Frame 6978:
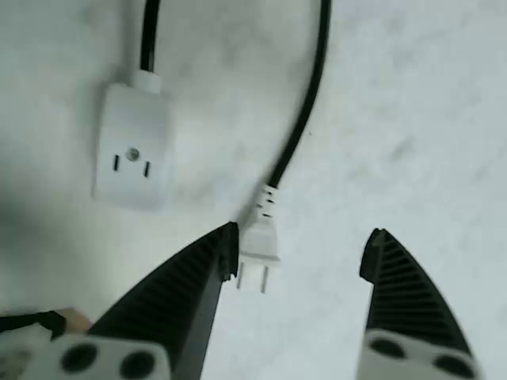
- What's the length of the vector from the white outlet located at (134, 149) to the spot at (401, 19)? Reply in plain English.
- In the real scene, the white outlet located at (134, 149) and the spot at (401, 19) are separated by 0.133 metres, point to point.
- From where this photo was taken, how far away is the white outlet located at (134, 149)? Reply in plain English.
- The range from the camera to the white outlet located at (134, 149) is 0.168 metres.
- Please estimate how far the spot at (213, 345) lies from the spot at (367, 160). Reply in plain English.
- Measured point to point, the spot at (213, 345) and the spot at (367, 160) are 0.134 metres apart.
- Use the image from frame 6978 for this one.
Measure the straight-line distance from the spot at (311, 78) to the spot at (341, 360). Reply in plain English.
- The estimated distance from the spot at (341, 360) to the spot at (311, 78) is 0.168 metres.
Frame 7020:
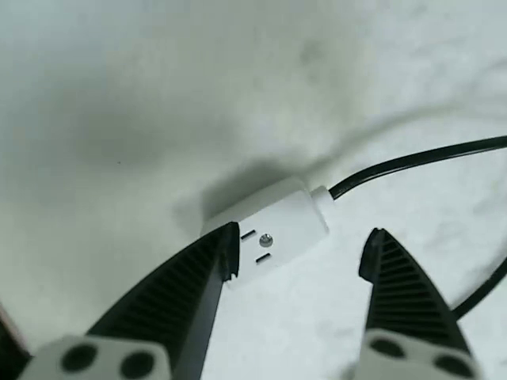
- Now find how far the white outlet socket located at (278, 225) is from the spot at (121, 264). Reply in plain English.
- As the crow flies, the spot at (121, 264) to the white outlet socket located at (278, 225) is 0.076 metres.
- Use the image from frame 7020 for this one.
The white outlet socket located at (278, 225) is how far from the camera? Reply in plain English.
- The z-distance from the camera to the white outlet socket located at (278, 225) is 0.163 metres.
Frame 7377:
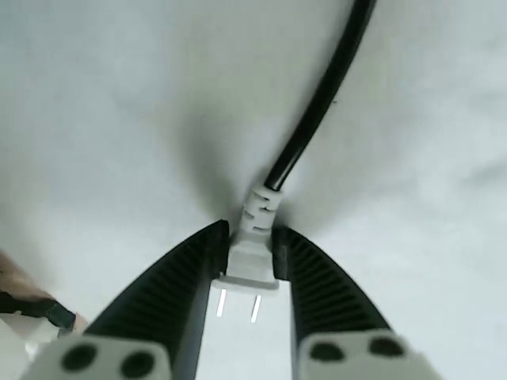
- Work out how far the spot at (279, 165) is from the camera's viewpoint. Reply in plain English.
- The range from the camera to the spot at (279, 165) is 0.117 metres.
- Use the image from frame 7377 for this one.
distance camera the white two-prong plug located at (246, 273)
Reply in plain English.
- The white two-prong plug located at (246, 273) is at a depth of 0.127 metres.
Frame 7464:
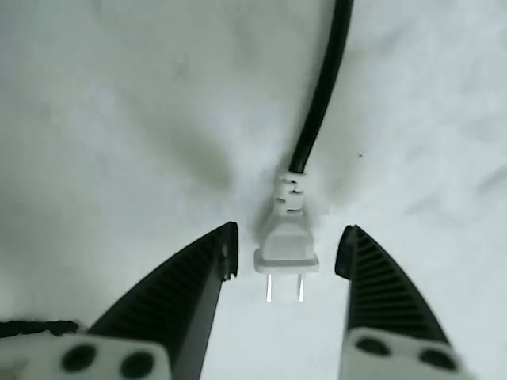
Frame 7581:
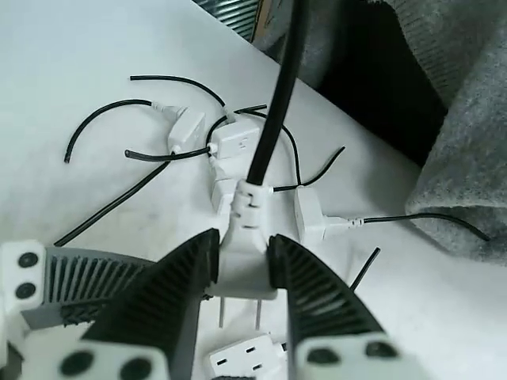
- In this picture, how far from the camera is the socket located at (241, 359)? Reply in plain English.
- The distance from the camera to the socket located at (241, 359) is 0.256 metres.
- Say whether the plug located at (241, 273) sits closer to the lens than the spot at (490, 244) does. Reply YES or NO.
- YES.
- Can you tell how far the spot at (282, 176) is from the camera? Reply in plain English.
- Seen from the camera, the spot at (282, 176) lies at a depth of 0.378 metres.
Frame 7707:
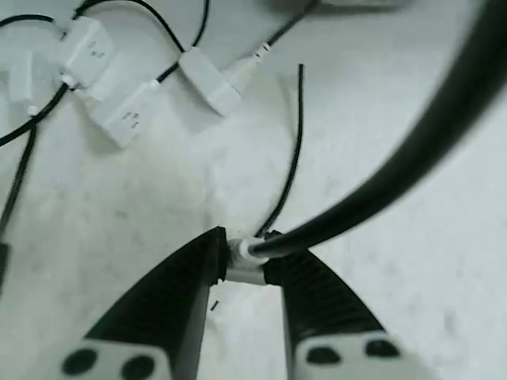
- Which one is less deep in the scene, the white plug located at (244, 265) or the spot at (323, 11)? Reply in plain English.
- In this photo, of the white plug located at (244, 265) and the spot at (323, 11), the one closer to the camera is the white plug located at (244, 265).
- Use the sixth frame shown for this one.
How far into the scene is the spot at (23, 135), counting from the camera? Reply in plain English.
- The spot at (23, 135) appears at a camera distance of 0.296 metres.
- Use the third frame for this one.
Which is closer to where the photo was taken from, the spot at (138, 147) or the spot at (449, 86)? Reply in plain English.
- When the spot at (138, 147) and the spot at (449, 86) are compared by distance to the camera, the closer is the spot at (449, 86).
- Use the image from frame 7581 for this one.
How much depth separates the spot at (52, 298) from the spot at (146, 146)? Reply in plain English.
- Compared with the spot at (52, 298), the spot at (146, 146) is farther from the lens by 0.235 metres.
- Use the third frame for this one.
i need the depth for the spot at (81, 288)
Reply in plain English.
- The distance between the lens and the spot at (81, 288) is 0.170 metres.
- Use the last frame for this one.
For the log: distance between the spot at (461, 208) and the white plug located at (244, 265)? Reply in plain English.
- A string stretched from the spot at (461, 208) to the white plug located at (244, 265) would measure 0.169 metres.
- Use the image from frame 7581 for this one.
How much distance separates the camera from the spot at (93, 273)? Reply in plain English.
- Measured from the camera, the spot at (93, 273) is 0.143 metres away.
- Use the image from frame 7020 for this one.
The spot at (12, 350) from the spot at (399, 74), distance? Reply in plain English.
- The straight-line distance between the spot at (12, 350) and the spot at (399, 74) is 0.224 metres.
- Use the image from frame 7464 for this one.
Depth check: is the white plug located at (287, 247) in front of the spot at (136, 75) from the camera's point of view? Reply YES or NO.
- NO.
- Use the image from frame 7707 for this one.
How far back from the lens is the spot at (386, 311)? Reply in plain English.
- From the lens, the spot at (386, 311) is about 0.215 metres away.
